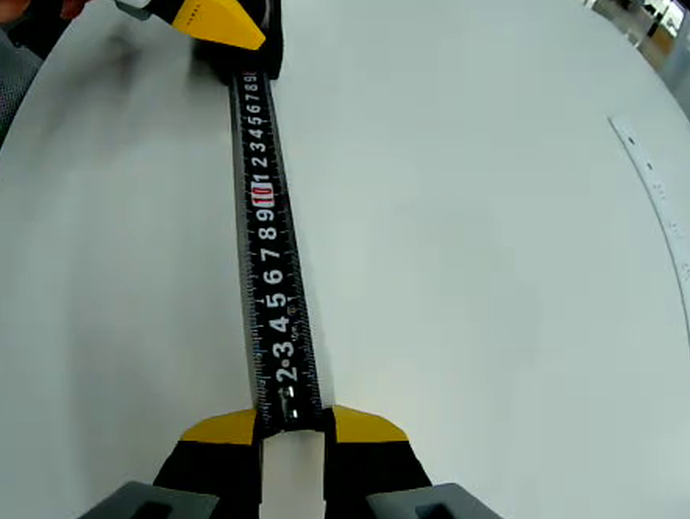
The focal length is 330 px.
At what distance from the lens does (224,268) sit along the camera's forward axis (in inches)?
5.70

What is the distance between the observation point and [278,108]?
181 millimetres

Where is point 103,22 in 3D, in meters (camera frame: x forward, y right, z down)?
(0.207, -0.241, -0.249)

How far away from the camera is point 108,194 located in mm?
147

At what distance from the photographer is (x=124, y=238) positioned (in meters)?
0.141

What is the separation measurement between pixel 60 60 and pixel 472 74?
380 millimetres

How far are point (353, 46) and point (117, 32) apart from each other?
0.225 meters

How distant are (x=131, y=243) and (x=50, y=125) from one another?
0.470 feet

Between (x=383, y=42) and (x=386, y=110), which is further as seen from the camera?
(x=383, y=42)

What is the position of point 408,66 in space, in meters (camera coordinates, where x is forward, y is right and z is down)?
(0.212, 0.051, -0.140)

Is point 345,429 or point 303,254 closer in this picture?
point 345,429

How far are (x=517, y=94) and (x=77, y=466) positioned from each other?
0.385 metres

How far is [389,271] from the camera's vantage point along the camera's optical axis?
15.6cm

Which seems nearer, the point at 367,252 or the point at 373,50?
the point at 367,252

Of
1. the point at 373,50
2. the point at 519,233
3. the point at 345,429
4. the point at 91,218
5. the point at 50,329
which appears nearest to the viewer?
the point at 345,429

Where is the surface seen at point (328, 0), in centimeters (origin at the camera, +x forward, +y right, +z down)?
(23.6, -0.5, -23.6)

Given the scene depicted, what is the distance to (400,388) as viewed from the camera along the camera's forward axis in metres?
0.139

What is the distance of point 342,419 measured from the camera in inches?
3.88

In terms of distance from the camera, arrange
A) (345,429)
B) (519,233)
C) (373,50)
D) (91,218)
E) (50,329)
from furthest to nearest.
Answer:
1. (373,50)
2. (519,233)
3. (91,218)
4. (50,329)
5. (345,429)

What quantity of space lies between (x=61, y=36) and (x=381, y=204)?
39.3cm

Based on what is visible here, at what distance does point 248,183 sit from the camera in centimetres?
13.7

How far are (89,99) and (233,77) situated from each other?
12.0cm

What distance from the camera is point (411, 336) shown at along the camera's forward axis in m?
0.147
